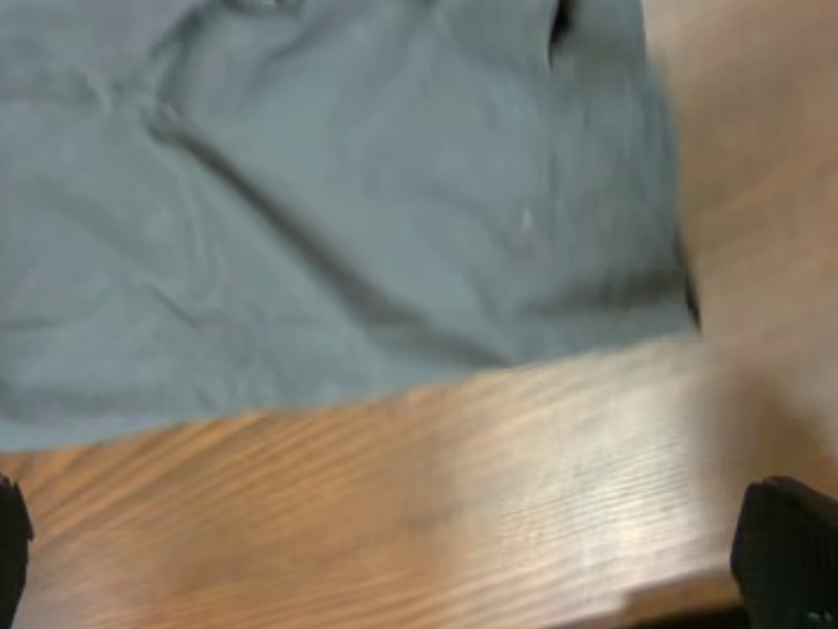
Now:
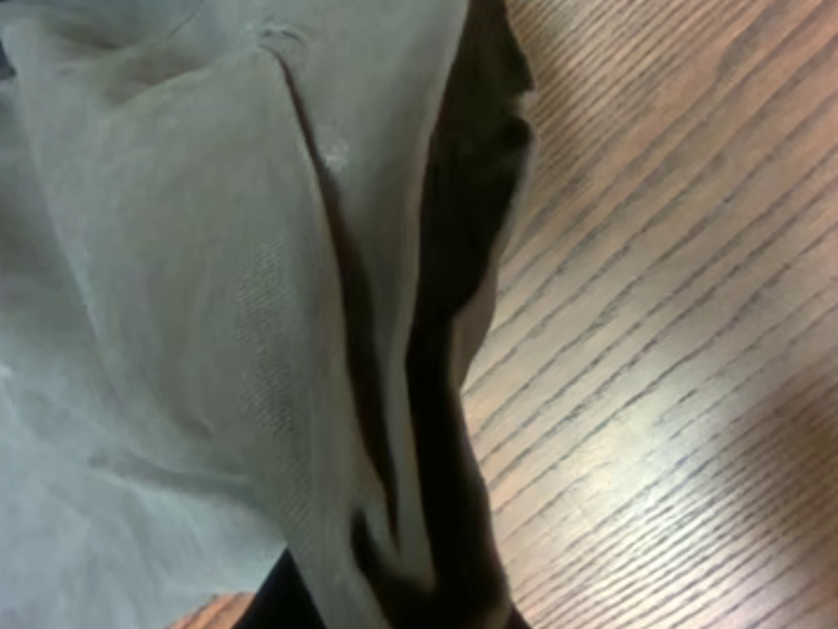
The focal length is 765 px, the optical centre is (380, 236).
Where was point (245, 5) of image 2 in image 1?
[511, 22]
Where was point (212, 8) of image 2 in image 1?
[485, 14]
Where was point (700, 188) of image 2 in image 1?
[773, 249]
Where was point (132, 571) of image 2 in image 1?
[278, 379]
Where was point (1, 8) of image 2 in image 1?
out of view
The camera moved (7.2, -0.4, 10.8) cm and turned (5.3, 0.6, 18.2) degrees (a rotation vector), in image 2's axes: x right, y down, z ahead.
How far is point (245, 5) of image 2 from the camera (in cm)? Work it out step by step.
In image 1: (511, 22)
Lens distortion: small
Without the rotation = (511, 22) rotated by (-5.3, -0.6, -18.2) degrees = (439, 68)
Shift in x = 439 - 245 = 194 px
Pixels from centre = 439 - 380 = 59 px
Depth = (focal length · move right - pixels from centre · move ahead) / shift = (765 · 7.2 - 59 · 10.8) / 194 = (5508 - 637.2) / 194 = 4870.8 / 194 = 25.1 cm
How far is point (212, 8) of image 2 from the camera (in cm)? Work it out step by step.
In image 1: (485, 14)
Lens distortion: small
Without the rotation = (485, 14) rotated by (-5.3, -0.6, -18.2) degrees = (413, 68)
Shift in x = 413 - 212 = 201 px
Pixels from centre = 413 - 380 = 33 px
Depth = (focal length · move right - pixels from centre · move ahead) / shift = (765 · 7.2 - 33 · 10.8) / 201 = (5508 - 356.4) / 201 = 5151.6 / 201 = 25.6 cm
